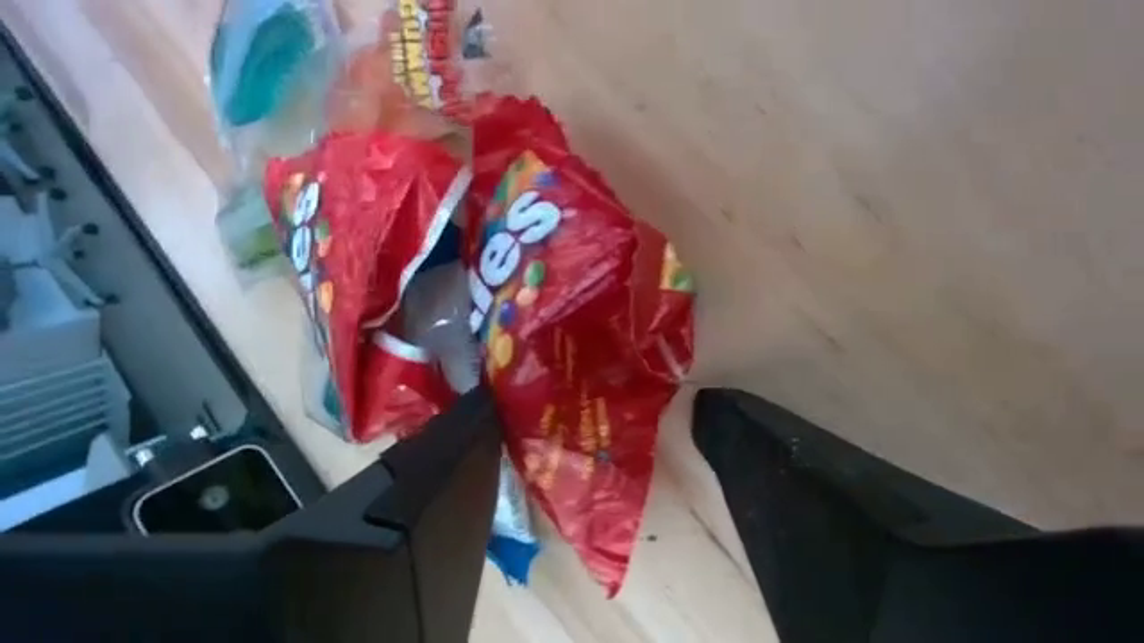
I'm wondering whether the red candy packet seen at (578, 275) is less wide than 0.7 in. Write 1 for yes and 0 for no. 0
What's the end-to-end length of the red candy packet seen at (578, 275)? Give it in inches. 2.8
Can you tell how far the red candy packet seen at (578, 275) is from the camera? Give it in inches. 3.4
